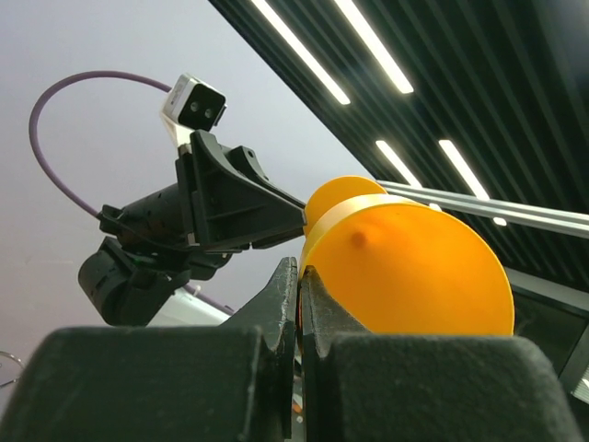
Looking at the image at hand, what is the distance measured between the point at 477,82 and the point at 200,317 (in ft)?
6.998

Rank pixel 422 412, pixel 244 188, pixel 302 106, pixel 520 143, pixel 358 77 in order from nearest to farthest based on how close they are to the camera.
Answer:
pixel 422 412, pixel 244 188, pixel 302 106, pixel 520 143, pixel 358 77

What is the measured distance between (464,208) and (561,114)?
155.8cm

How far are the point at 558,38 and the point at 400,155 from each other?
182.3 centimetres

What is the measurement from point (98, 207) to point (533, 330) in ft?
14.777

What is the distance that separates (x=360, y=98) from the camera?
294.0 centimetres

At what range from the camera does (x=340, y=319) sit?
87 mm

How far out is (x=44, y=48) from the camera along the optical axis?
620 millimetres

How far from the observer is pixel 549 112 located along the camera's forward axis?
1.889 m

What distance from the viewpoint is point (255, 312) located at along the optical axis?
9.0 cm

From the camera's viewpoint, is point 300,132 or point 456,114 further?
point 456,114

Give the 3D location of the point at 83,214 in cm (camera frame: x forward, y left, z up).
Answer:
(71.1, 43.3, 2.0)

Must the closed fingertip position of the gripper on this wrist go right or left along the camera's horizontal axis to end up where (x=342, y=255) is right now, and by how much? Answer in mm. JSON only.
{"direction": "right", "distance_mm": 25}

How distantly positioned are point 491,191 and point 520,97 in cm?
116.2

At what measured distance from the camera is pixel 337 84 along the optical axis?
2951 mm

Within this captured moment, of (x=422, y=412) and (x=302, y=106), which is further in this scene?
(x=302, y=106)

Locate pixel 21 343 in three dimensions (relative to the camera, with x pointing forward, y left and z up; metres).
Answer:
(0.710, 0.557, -0.237)

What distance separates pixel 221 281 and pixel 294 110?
455 millimetres

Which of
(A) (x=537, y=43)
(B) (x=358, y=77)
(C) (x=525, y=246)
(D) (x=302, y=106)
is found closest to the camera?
(D) (x=302, y=106)

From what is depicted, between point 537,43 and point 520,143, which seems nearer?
point 537,43

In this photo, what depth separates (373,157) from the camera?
370.3 centimetres

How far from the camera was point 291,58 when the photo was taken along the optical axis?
9.836ft

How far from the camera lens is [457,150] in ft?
8.916

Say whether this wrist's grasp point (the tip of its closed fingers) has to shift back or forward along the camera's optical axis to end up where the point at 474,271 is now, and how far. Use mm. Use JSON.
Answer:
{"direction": "forward", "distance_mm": 25}

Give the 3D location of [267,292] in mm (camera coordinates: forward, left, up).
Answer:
(106, 10, -20)

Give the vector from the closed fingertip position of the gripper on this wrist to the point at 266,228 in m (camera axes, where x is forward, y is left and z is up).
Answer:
(0.127, 0.025, 0.015)

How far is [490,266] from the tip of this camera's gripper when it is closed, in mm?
92
